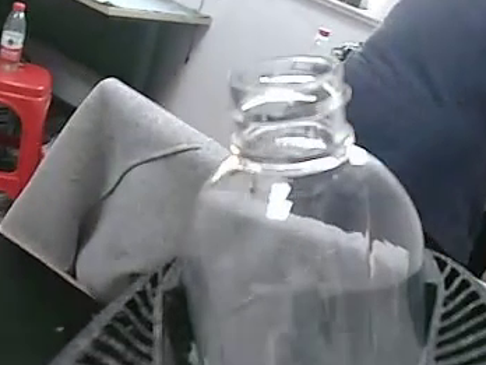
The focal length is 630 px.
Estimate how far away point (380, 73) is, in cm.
101.5
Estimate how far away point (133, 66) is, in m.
2.392
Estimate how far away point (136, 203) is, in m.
0.741
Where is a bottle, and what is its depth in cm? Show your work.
Location: (305, 256)
Endpoints: (185, 278), (423, 278)
Apparent size = 423 - 185 = 238 px
Actual size ≈ 4.6 cm
Distance = focal length · actual size / apparent size = 630 · 4.6 / 238 = 12.2 cm
